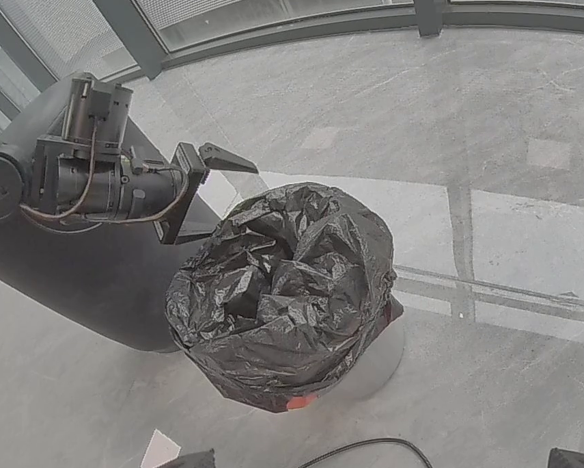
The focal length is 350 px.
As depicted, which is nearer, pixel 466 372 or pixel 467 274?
pixel 466 372

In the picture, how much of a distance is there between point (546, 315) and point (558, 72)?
67.8 cm

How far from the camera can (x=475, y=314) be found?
0.48 meters

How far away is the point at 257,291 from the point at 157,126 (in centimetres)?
128.2

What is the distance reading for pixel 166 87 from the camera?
1.70 meters

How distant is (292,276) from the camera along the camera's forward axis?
0.31 metres

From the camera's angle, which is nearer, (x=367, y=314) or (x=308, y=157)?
(x=367, y=314)

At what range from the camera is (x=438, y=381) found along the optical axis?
446 mm

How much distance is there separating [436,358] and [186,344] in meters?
0.35

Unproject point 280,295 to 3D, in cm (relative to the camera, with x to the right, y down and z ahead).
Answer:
(-1.1, 5.3, 31.1)

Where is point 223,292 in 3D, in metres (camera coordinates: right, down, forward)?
(-0.074, 0.060, 0.378)

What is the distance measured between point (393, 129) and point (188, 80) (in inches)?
46.51

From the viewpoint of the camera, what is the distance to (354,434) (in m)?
0.46

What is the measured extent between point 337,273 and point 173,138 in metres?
1.16

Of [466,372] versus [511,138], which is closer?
[466,372]

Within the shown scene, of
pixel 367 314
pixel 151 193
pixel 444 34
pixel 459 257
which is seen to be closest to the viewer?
pixel 367 314

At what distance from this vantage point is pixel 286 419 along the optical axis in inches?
20.45

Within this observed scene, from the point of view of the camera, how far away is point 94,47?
209.3 cm

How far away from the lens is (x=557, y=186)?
532mm

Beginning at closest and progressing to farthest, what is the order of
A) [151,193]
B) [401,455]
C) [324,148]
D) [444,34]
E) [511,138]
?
[151,193], [401,455], [511,138], [324,148], [444,34]

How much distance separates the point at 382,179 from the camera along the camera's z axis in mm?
723

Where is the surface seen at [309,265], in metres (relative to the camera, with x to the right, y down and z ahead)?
(0.015, 0.028, 0.314)

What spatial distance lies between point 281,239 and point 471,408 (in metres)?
0.34
